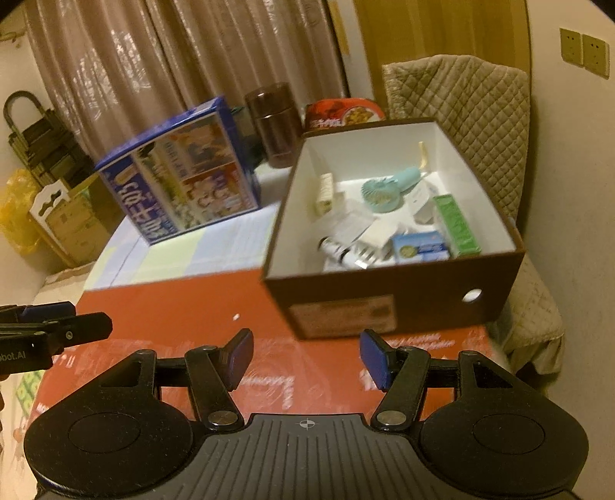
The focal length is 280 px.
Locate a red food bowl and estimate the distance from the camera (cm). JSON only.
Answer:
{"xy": [344, 112], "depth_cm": 56.8}

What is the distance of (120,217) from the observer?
4.048 ft

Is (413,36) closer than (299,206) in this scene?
No

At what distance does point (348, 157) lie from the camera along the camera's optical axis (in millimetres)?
504

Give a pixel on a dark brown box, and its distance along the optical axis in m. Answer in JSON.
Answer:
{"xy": [400, 304], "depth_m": 0.263}

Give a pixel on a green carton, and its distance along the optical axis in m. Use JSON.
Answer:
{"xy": [457, 225], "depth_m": 0.319}

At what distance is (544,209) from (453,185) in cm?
56.0

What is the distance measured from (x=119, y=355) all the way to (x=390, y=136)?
0.60 metres

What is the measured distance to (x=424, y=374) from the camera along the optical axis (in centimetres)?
7.6

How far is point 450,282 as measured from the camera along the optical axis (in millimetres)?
234

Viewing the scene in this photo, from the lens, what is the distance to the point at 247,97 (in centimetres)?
56.1

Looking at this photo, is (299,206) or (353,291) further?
(299,206)

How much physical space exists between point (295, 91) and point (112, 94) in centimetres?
113.9

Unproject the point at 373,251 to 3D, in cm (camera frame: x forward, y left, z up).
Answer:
(38.4, -9.0, 2.0)

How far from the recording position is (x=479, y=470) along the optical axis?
3.6cm

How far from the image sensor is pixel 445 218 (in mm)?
332

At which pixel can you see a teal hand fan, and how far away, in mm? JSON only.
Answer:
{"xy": [384, 192], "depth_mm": 441}

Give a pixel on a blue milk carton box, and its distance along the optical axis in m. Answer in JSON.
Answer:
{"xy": [181, 173], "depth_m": 0.472}

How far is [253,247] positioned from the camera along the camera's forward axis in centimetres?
48.3

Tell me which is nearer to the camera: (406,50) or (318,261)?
(318,261)

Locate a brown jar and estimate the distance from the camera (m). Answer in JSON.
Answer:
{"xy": [275, 123], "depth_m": 0.582}

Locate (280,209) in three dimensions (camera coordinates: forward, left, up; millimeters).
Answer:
(332, 30, 66)

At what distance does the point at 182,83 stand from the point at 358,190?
130.4 centimetres
